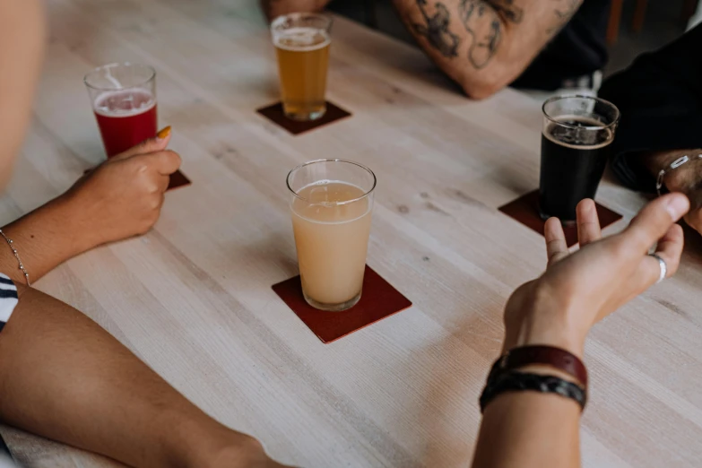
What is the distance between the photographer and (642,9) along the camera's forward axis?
3.81m

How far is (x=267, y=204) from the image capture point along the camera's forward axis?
1123 mm

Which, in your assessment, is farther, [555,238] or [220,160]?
[220,160]

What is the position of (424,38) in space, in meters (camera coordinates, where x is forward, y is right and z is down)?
(1.48, 0.16, -0.44)

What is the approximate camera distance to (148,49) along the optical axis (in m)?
1.72

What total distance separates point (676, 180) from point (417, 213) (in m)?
0.41

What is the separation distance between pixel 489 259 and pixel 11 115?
2.18ft

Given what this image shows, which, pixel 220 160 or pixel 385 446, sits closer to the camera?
pixel 385 446

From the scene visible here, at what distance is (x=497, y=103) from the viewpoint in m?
1.44

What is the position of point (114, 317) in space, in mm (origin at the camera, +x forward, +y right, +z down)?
(888, -319, 113)

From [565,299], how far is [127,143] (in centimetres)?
85

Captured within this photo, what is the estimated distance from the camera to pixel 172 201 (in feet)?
3.76

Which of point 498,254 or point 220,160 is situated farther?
point 220,160

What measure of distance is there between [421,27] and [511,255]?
69cm

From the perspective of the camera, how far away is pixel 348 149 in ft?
4.17

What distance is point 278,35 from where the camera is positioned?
1.36 metres

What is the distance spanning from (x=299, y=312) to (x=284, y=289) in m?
0.06

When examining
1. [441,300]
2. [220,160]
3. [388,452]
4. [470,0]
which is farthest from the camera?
[470,0]

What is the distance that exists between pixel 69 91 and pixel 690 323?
4.44ft

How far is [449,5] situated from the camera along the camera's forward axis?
1.46m

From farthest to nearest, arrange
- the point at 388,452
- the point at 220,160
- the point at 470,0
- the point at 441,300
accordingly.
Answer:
1. the point at 470,0
2. the point at 220,160
3. the point at 441,300
4. the point at 388,452

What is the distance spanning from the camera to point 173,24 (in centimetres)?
188

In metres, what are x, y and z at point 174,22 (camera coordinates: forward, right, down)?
(1.90, -0.51, -0.61)
